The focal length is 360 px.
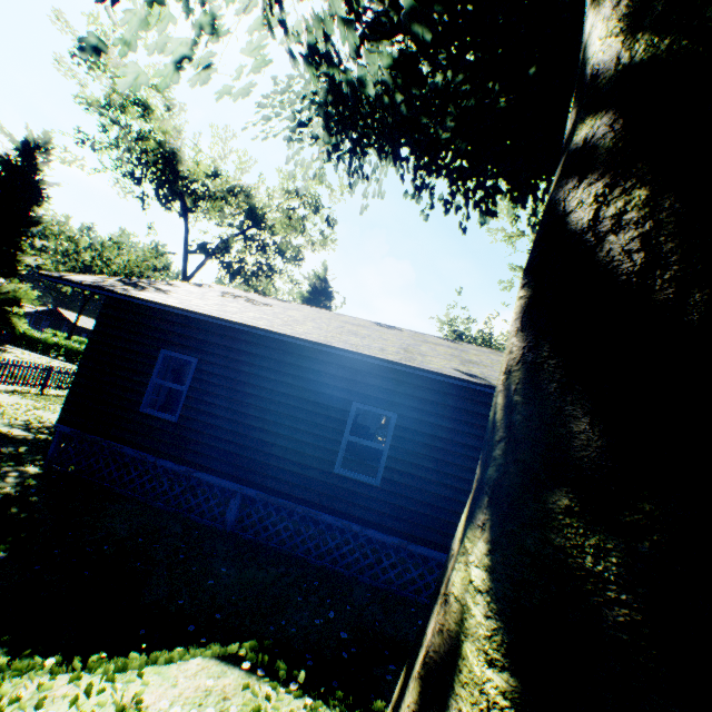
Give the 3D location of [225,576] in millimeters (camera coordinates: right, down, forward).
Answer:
(-2288, 3865, 6230)

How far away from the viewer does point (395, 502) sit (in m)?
7.57

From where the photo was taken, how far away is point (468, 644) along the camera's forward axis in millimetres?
1269

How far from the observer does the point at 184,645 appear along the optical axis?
164 inches

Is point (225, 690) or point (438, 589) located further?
point (225, 690)

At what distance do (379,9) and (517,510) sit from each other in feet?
34.7

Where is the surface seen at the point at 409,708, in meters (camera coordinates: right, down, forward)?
(0.22, 1.45, 1.47)

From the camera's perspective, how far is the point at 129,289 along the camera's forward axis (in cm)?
842

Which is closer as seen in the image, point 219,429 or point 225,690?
point 225,690

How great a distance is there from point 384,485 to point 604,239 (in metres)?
6.98

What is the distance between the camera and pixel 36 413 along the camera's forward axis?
44.4 ft

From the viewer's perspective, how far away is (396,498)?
758 cm

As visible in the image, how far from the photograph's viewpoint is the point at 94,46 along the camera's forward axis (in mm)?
5781

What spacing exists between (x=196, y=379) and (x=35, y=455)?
197 inches

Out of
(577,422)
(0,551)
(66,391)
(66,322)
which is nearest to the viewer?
(577,422)

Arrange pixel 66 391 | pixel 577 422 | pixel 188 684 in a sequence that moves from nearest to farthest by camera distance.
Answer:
pixel 577 422, pixel 188 684, pixel 66 391

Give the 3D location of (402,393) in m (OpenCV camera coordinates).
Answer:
(1.03, 0.83, 7.96)

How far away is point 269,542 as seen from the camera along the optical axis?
25.7ft

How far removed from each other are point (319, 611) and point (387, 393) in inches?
166

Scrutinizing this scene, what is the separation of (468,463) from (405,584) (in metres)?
3.09

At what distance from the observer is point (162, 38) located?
20.8 feet

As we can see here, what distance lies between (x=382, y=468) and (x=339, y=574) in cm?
232
